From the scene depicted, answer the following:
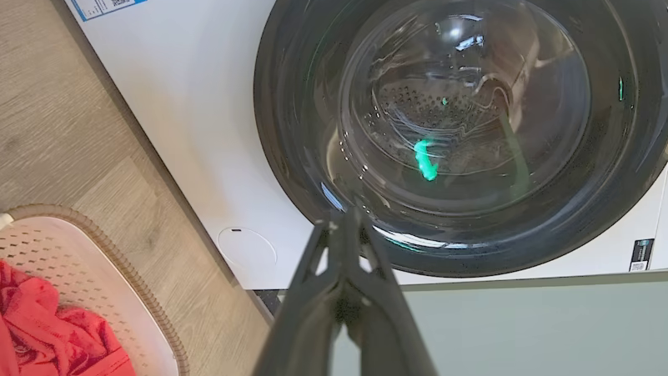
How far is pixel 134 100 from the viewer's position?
59.5 cm

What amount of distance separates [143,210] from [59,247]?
0.24 metres

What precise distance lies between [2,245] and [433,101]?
1.621ft

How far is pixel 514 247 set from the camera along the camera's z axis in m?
0.56

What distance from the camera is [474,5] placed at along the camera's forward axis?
0.42 metres

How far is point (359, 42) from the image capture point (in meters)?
0.46

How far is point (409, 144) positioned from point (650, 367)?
66.7 cm

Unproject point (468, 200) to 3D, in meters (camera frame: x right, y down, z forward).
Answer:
(0.189, 0.018, 0.566)

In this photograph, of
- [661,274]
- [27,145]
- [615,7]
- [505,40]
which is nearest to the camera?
[615,7]

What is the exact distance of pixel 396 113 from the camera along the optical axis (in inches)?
20.78

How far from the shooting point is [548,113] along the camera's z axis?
47.7cm

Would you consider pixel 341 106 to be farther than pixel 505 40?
Yes

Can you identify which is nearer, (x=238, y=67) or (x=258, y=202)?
(x=238, y=67)

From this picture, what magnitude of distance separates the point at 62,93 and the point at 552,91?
0.62m

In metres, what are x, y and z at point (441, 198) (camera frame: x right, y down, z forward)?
(0.153, 0.015, 0.573)

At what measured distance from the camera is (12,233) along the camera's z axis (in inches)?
15.80

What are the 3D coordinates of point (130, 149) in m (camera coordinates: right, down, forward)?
(-0.310, -0.059, 0.633)

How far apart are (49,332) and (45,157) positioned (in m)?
0.22

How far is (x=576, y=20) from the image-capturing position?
0.39 metres

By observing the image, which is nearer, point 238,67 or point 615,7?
point 615,7

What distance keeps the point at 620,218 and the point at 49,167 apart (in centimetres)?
72.2

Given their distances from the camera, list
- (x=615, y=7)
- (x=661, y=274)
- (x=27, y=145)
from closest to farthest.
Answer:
(x=615, y=7)
(x=27, y=145)
(x=661, y=274)

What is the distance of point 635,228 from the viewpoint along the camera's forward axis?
53.1 cm
